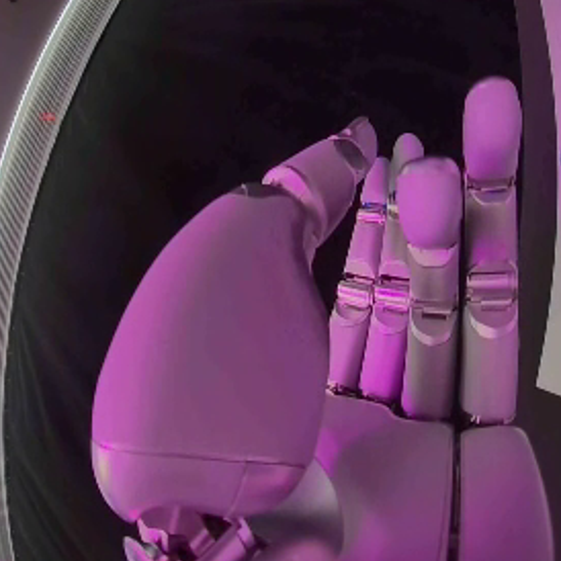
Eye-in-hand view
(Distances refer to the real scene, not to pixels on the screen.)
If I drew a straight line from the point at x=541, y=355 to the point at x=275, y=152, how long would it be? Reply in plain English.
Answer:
As the crow flies, the point at x=541, y=355 to the point at x=275, y=152 is 0.649 m.
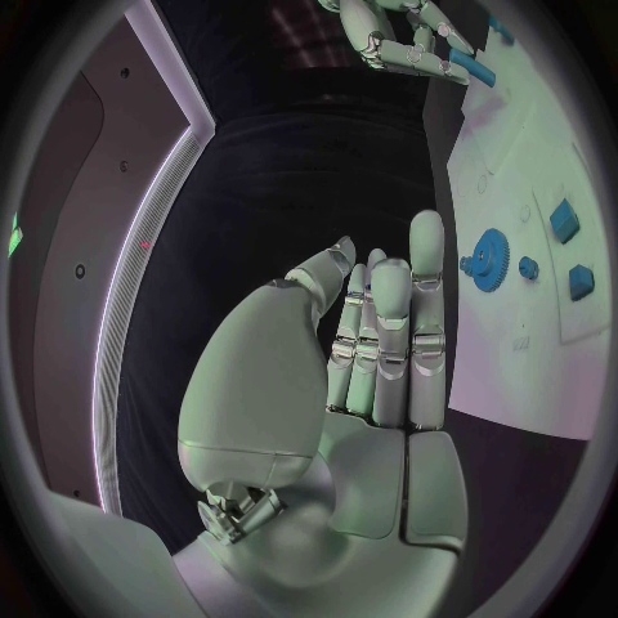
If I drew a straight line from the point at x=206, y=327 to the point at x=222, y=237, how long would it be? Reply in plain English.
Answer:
As the crow flies, the point at x=206, y=327 to the point at x=222, y=237 is 0.395 m.
